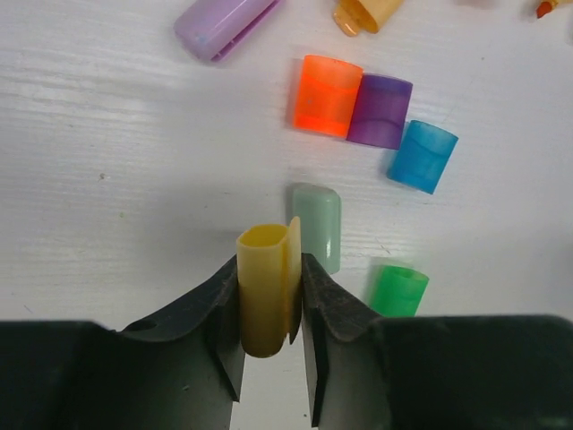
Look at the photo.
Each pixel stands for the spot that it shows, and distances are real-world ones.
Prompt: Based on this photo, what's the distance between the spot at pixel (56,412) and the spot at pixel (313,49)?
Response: 15.7 cm

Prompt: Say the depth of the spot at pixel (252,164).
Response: 16.2 cm

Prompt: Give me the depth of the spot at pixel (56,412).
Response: 3.1 cm

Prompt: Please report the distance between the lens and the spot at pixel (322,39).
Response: 15.4 cm

